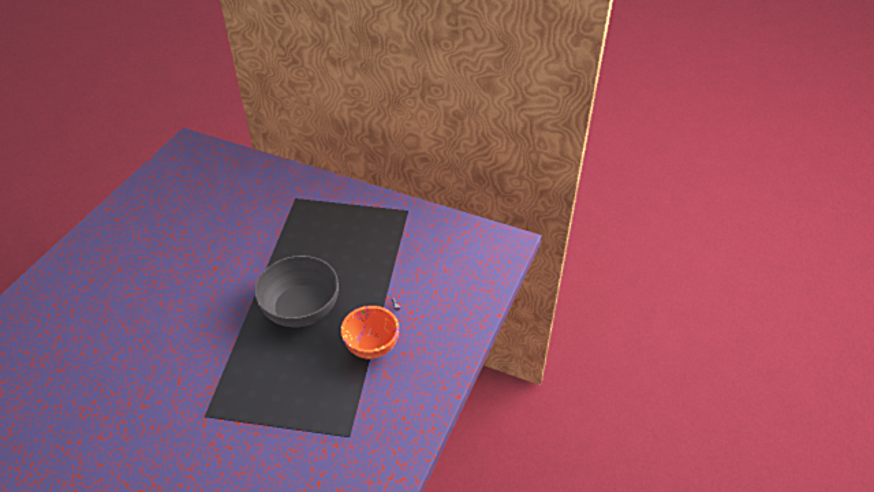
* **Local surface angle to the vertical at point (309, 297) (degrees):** 90
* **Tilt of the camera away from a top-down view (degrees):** 44
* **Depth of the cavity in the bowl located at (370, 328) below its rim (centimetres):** 4.0
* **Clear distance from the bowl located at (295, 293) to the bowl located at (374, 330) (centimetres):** 3.6
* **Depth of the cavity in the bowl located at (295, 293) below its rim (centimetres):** 4.5
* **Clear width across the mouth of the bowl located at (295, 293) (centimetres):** 12.3
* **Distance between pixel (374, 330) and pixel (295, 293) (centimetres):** 15.3
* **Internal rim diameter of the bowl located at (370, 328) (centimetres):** 7.7
